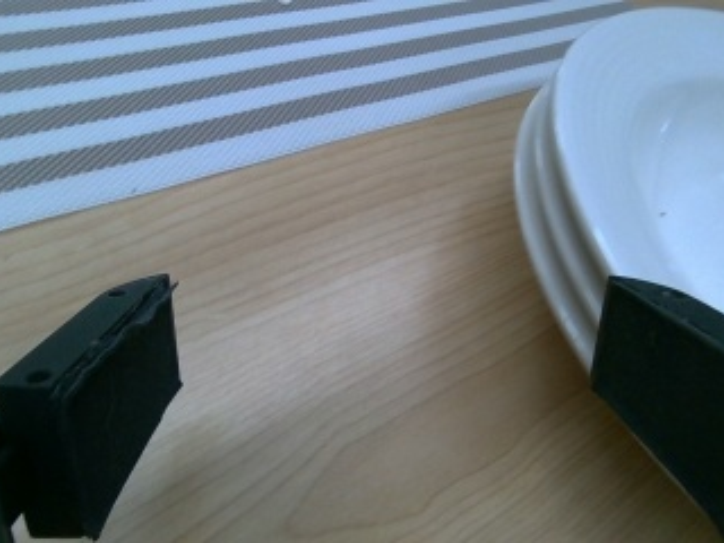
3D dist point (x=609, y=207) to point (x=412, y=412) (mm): 73
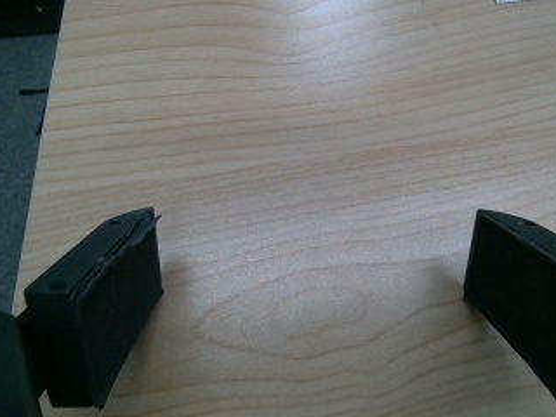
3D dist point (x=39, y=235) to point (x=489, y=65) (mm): 169
